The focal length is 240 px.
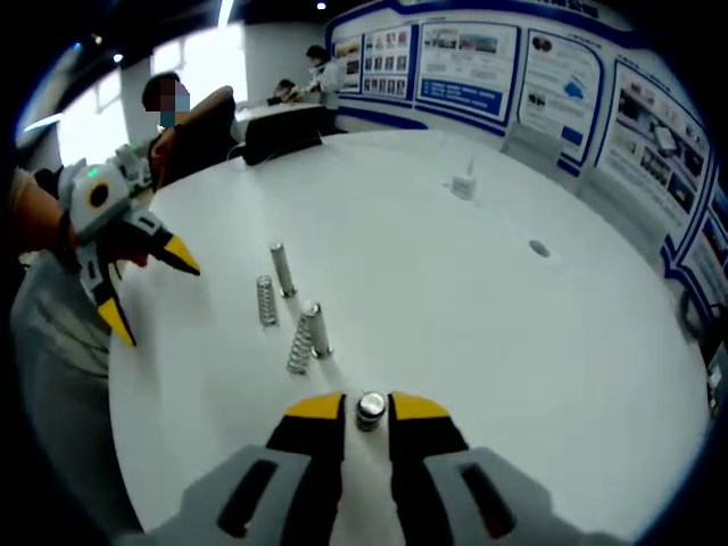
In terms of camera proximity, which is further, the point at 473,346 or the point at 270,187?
the point at 270,187

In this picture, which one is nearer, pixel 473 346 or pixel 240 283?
pixel 473 346

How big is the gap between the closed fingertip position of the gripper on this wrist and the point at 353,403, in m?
0.04

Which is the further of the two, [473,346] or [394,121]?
[394,121]

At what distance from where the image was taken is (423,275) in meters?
0.25

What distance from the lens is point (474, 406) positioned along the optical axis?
15.5cm

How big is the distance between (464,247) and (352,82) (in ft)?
13.59

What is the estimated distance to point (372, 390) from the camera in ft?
0.54

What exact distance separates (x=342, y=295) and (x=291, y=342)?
0.07m

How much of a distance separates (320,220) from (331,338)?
0.598ft

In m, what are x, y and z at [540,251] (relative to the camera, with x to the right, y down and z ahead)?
(0.269, -0.046, 0.300)

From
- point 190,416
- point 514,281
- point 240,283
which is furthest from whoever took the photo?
point 514,281

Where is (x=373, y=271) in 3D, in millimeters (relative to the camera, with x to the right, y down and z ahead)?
(6, -10, 251)

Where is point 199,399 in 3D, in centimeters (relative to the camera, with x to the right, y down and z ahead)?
(-13.8, 9.7, 14.2)

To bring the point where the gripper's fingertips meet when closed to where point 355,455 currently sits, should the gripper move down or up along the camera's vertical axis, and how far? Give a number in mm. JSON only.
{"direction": "down", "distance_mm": 56}

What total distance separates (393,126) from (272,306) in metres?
3.31

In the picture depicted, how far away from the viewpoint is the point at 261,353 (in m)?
0.18

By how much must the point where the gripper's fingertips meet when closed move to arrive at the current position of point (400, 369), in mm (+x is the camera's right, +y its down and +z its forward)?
(22, 7, 53)

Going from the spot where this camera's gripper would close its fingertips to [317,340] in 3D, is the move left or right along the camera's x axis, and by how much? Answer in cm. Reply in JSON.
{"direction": "left", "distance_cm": 4.0}

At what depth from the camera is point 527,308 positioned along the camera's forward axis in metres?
0.22

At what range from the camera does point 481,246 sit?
0.966 ft

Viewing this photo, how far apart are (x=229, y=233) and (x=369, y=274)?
210 mm

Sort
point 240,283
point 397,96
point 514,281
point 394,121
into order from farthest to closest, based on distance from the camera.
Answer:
point 394,121
point 397,96
point 514,281
point 240,283

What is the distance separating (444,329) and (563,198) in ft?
2.23

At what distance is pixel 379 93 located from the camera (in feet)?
8.46

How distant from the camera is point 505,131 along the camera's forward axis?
1544 millimetres

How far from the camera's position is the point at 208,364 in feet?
0.54
